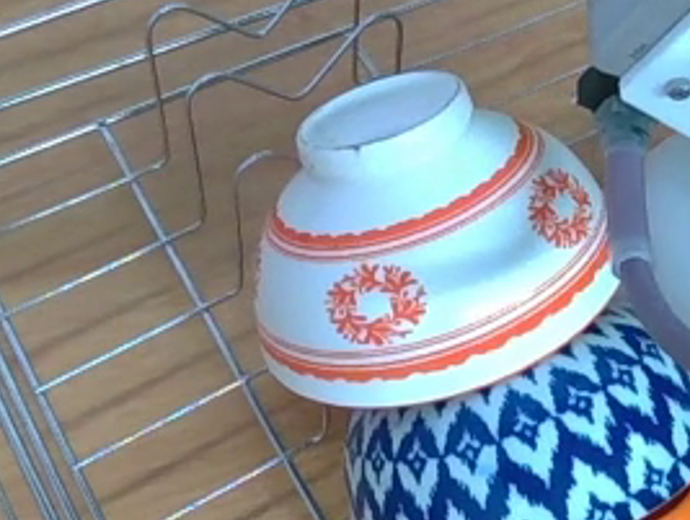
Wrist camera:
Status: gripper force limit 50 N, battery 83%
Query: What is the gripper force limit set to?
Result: 50 N
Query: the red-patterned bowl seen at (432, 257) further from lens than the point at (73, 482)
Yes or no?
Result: No
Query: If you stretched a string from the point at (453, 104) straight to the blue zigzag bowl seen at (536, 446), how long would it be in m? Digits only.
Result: 0.09
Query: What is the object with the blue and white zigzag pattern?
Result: A bowl
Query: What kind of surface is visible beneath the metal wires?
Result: It is a brown surface that looks like wood grain.
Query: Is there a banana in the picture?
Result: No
